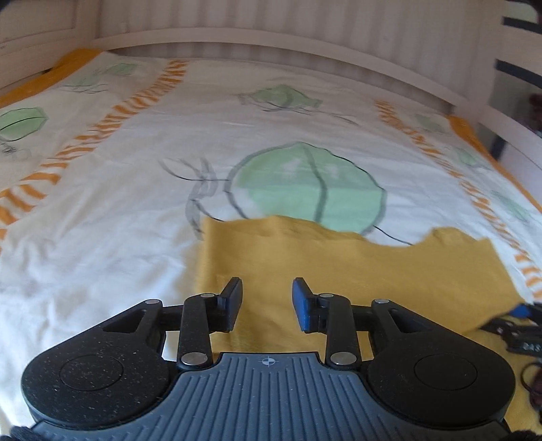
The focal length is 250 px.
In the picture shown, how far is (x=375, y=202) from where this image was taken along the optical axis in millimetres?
342

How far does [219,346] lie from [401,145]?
0.643 meters

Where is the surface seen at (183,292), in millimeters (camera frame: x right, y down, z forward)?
(-68, 53, 191)

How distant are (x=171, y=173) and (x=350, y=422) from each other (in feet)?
1.147

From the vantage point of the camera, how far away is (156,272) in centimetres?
20.2

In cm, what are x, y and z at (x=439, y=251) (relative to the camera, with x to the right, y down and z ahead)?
(22.1, 3.2, 27.1)

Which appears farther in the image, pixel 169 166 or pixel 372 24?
pixel 372 24

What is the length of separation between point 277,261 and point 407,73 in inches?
44.74

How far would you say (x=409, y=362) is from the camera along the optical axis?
0.053m

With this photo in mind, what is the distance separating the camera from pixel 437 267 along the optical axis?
250mm

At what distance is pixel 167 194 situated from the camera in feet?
0.957

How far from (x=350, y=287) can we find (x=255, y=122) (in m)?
0.432

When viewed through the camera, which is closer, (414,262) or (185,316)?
(185,316)

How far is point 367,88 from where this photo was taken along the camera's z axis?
0.927m

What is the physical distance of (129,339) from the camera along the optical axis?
63 mm

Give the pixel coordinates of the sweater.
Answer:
(372, 271)

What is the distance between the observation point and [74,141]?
0.375 meters

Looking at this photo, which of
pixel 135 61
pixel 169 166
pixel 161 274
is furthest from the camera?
pixel 135 61
